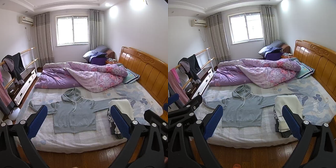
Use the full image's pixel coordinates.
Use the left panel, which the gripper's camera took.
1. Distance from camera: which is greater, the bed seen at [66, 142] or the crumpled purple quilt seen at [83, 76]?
crumpled purple quilt
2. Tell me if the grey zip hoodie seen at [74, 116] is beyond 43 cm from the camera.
yes
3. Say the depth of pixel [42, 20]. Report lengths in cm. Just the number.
212.6
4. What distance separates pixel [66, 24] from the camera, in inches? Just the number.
103.6
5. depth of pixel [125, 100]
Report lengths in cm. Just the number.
75.7
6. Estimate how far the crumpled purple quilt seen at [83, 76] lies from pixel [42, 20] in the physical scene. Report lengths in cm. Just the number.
314.3
